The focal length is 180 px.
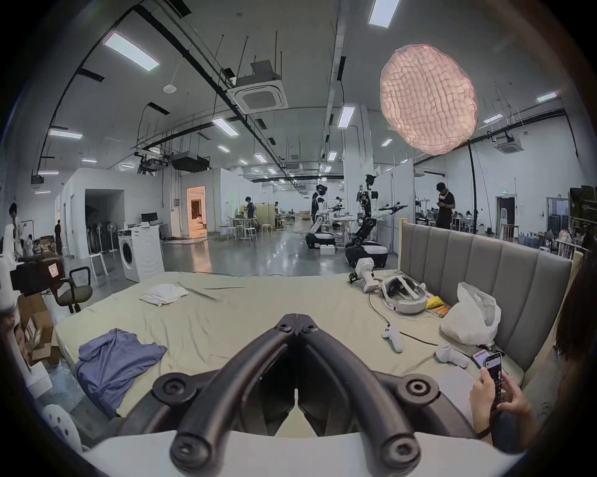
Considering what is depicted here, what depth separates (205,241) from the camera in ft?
19.832

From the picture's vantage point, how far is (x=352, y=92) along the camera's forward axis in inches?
183.62

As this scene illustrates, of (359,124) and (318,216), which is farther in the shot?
(359,124)

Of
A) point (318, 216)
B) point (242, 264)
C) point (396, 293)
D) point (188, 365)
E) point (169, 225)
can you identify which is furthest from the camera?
point (169, 225)

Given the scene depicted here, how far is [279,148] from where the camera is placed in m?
8.443

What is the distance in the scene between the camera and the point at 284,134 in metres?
7.916

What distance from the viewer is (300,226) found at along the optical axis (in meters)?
7.809

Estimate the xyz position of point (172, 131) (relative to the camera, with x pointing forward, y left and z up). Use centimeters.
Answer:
(564.8, 568.5, 487.1)

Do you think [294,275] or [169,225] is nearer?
[294,275]

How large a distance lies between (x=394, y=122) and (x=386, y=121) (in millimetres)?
7198

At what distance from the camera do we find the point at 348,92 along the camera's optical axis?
4.706m

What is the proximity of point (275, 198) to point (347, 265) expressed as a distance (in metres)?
5.755

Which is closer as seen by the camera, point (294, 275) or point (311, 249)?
point (294, 275)

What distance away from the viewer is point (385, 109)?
111.3 cm

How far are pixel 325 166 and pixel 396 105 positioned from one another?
7378 millimetres

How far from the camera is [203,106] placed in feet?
15.493

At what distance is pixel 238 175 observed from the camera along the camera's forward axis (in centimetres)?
783.5

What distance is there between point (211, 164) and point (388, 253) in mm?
8396

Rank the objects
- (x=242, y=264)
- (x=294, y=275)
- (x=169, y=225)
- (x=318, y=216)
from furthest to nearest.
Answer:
(x=169, y=225), (x=318, y=216), (x=242, y=264), (x=294, y=275)

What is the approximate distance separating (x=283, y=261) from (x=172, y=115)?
24.025 ft

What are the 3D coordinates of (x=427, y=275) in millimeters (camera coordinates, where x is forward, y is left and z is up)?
(817, -733, -211)

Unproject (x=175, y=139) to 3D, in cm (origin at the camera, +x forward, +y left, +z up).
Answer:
(602.6, 570.5, 461.0)

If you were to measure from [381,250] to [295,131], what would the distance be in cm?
752.8
